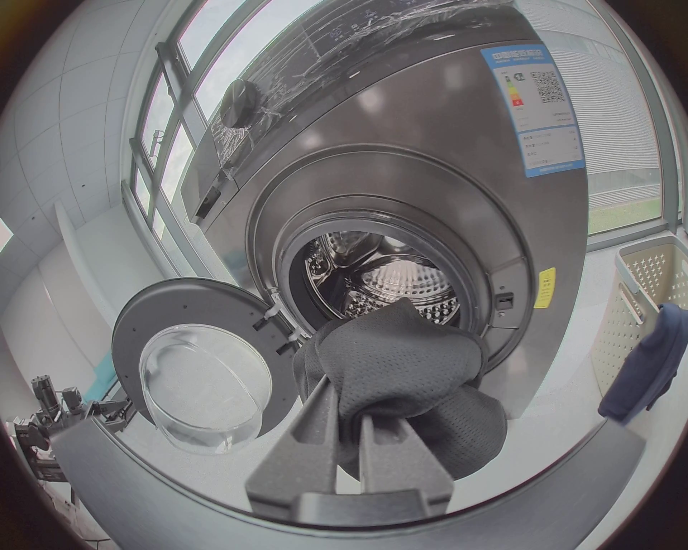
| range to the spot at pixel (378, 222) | 7.3 inches |
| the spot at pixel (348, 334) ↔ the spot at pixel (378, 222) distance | 5.1 inches |
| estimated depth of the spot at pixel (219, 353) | 11.6 inches |
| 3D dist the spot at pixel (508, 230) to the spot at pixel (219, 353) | 18.2 inches |
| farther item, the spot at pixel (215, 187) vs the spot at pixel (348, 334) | The spot at pixel (215, 187) |
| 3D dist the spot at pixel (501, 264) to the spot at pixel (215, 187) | 15.5 inches |
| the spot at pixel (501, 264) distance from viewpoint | 6.2 inches |
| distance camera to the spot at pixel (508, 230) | 5.3 inches |
